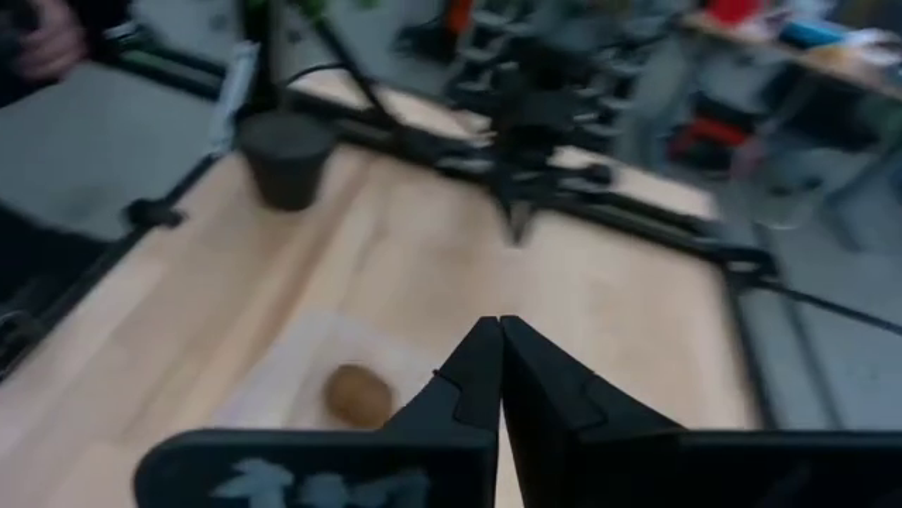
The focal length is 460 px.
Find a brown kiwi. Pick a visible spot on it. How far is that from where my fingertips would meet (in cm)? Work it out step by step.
Where the fingertips would meet: at (498, 332), depth ≈ 10.9 cm
Brown kiwi: at (358, 395), depth ≈ 38.4 cm
Forward = object depth - fingertip depth = 38.4 - 10.9 = 27.5 cm
Right of the fingertips ≈ -9.1 cm
Down from the fingertips ≈ 10.1 cm
Total distance = √(forward² + right² + down²) = √(27.5² + (-9.1)² + 10.1²) = 30.7 cm
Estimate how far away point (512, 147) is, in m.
0.428
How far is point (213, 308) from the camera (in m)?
0.447
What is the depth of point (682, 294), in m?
0.623
